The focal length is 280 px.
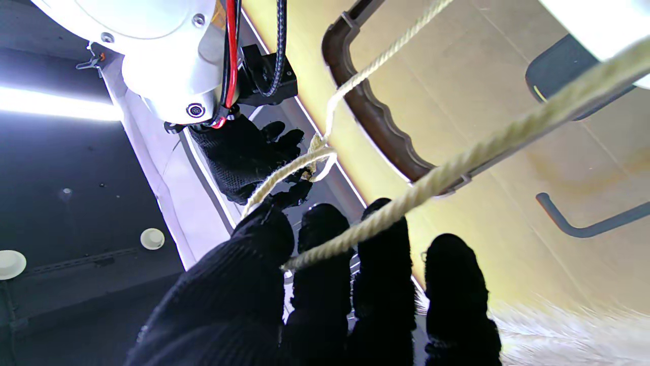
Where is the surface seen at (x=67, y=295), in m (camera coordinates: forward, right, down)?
(1.709, -1.551, 0.612)

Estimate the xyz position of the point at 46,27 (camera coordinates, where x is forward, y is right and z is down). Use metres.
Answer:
(2.412, -2.393, -1.511)

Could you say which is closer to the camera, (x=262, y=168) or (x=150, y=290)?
(x=262, y=168)

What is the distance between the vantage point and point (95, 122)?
256.5 cm

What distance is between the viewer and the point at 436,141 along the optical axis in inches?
14.68

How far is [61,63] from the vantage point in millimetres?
2541

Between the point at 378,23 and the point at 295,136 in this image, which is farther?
the point at 378,23

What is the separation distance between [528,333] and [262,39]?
62.0 cm

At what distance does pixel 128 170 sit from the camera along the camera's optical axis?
2.524m

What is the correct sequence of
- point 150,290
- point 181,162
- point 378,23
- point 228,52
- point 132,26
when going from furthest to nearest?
1. point 150,290
2. point 181,162
3. point 378,23
4. point 228,52
5. point 132,26

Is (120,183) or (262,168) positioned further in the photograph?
(120,183)

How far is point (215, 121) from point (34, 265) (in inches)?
89.00

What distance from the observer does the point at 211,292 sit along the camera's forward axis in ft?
0.213

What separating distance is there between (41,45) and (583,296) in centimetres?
381.5

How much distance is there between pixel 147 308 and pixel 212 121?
7.329ft

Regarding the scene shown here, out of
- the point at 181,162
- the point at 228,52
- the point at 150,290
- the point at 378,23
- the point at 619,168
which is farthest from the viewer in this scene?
the point at 150,290

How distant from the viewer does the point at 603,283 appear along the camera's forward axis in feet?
0.969

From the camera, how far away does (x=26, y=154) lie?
2012mm

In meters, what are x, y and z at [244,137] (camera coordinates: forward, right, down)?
(0.282, -0.072, -0.061)

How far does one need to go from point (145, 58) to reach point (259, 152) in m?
0.135

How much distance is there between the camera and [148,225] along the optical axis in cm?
232.9

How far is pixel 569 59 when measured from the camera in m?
0.291

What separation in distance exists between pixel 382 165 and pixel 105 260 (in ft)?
7.521
